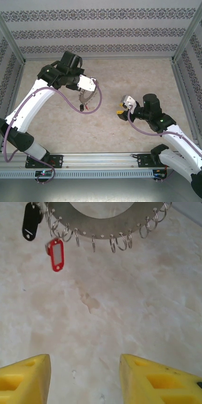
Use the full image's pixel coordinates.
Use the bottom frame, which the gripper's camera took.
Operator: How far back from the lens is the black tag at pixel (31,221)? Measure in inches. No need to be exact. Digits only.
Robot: 9
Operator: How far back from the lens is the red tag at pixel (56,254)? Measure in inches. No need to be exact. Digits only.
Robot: 10
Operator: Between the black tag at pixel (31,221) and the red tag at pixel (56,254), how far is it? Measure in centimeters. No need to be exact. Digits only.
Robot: 5
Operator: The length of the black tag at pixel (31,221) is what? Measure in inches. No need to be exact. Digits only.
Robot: 2
